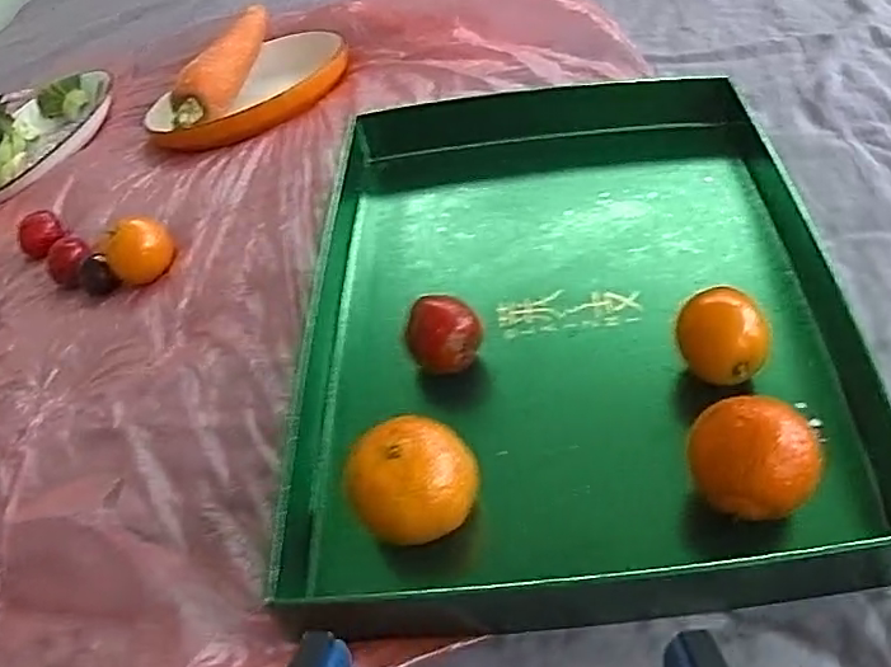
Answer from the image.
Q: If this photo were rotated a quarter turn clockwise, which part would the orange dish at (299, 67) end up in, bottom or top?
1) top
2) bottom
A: 1)
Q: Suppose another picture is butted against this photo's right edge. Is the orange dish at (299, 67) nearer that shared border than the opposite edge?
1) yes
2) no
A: 2)
